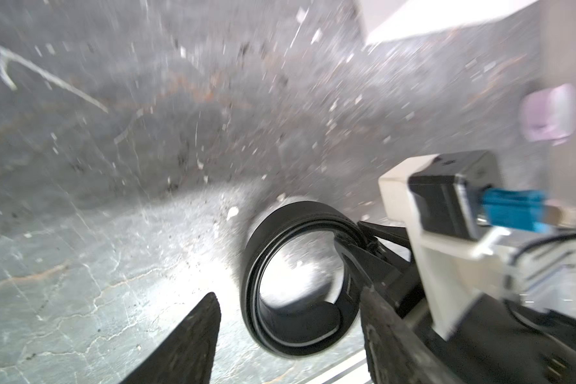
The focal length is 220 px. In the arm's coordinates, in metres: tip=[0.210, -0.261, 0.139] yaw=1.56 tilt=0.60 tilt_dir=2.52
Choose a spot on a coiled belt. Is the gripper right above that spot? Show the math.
Coiled belt: at (249, 278)
Going straight down, the gripper lands at: (254, 259)
Gap right in the picture ~ -0.003 m
Gap up in the picture ~ -0.014 m
Picture right, in the arm's axes = (cos(yaw), sin(yaw)) = (cos(1.56), sin(1.56)) = (0.011, 1.000)
Picture up, in the arm's axes = (-sin(yaw), cos(yaw)) = (-1.000, 0.011)
Move = gap right * picture right + gap up * picture up = -0.003 * (0.011, 1.000) + (-0.014) * (-1.000, 0.011) = (0.014, -0.003) m
New position = tip + move = (0.210, -0.261) + (0.014, -0.003) = (0.224, -0.264) m
Length of the move = sqrt(0.014**2 + (-0.003)**2) = 0.014 m
Lined up (within 0.02 m)? 0.014 < 0.02, so yes
